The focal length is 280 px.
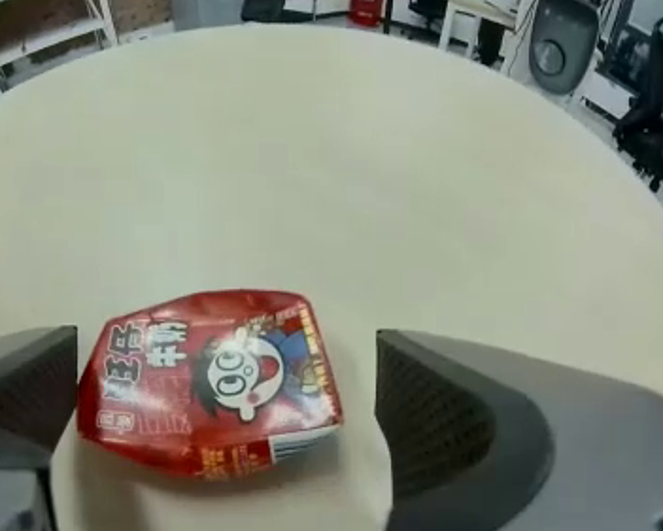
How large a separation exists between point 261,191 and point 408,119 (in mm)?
205

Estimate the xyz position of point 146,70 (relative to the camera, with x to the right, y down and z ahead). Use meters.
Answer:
(-0.247, -0.274, 0.283)

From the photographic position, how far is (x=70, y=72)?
9.91 inches

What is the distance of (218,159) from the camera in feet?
0.734

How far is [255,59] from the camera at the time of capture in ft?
1.108

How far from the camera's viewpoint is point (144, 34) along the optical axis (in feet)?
5.783

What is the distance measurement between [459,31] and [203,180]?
4576 mm

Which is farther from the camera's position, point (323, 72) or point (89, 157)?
point (323, 72)

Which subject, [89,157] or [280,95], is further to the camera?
[280,95]

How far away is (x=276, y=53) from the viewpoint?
35.5 centimetres

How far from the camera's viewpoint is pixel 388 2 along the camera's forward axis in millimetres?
2419

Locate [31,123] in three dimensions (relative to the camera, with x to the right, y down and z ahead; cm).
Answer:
(-34.5, -15.5, 18.4)

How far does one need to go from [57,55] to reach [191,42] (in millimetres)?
2568

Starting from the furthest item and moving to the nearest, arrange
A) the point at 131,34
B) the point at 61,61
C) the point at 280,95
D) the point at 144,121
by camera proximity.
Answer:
the point at 131,34 > the point at 61,61 > the point at 280,95 > the point at 144,121

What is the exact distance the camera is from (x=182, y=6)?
166.3cm

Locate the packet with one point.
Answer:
(210,386)

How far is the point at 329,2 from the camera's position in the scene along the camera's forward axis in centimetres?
338.3

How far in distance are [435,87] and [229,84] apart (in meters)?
0.287
